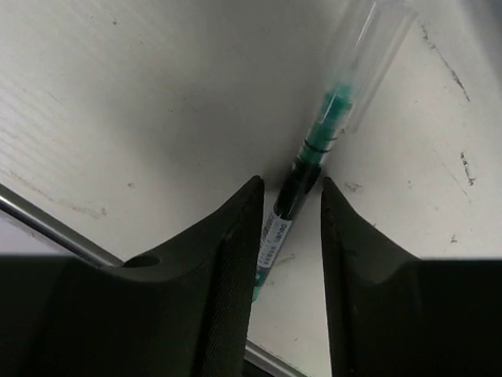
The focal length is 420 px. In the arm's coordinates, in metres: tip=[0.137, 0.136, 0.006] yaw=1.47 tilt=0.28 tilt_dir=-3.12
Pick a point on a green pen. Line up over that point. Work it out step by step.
Green pen: at (375, 24)
Where the gripper would land: (290, 185)
Error right in the image ≈ 0.025 m
Error up in the image ≈ 0.061 m
Image right, in the arm's axes = (cos(yaw), sin(yaw)) = (cos(1.47), sin(1.47)) = (0.101, 0.995)
Image up, in the arm's axes = (-sin(yaw), cos(yaw)) = (-0.995, 0.101)
Move = error right × image right + error up × image up = 0.025 × (0.101, 0.995) + 0.061 × (-0.995, 0.101) = (-0.058, 0.031) m
Goal = tip + move = (0.137, 0.136) + (-0.058, 0.031) = (0.079, 0.167) m
Distance to move = √((-0.058)² + 0.031²) = 0.066 m
Lined up to begin with (within 0.02 m)? 0.066 ≥ 0.02, so no
